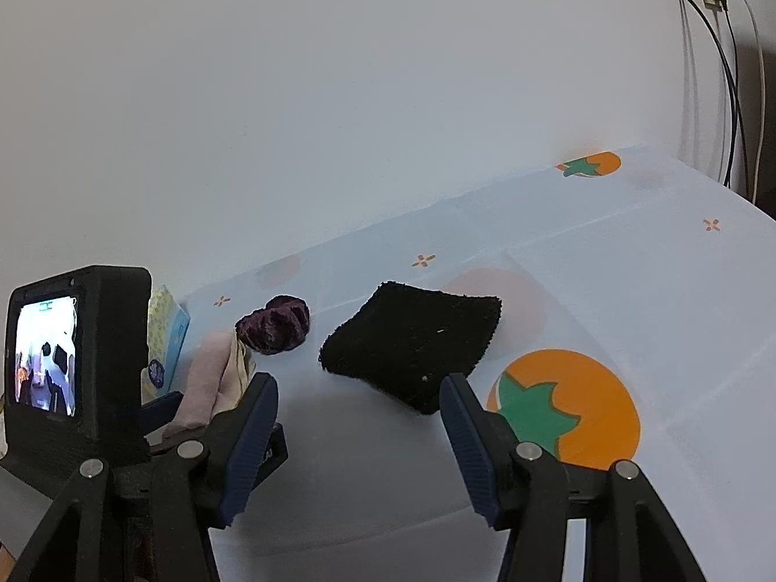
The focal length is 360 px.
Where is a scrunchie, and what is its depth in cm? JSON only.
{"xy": [274, 324], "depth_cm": 25.9}
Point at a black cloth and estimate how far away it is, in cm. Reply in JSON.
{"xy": [410, 344], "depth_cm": 20.3}
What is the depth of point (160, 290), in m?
0.327
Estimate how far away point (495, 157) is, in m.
0.359
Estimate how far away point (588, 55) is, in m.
0.286
